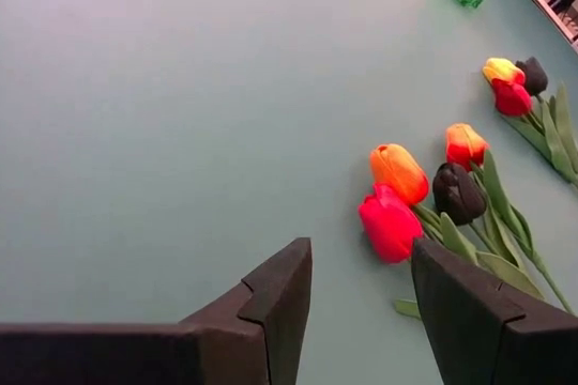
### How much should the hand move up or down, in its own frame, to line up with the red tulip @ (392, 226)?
It's 3.3 centimetres down.

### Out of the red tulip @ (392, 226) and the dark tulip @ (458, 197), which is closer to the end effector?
It would be the red tulip.

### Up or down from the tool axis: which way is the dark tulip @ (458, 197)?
You'd move down.

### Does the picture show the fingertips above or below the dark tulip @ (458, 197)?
The fingertips appear below the dark tulip @ (458, 197) in the picture.

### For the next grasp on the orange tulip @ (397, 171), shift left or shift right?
Right, that's it.

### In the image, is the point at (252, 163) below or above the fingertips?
The point at (252, 163) appears above the fingertips in the image.

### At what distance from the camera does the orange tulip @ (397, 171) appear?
Maybe 22.5 centimetres.

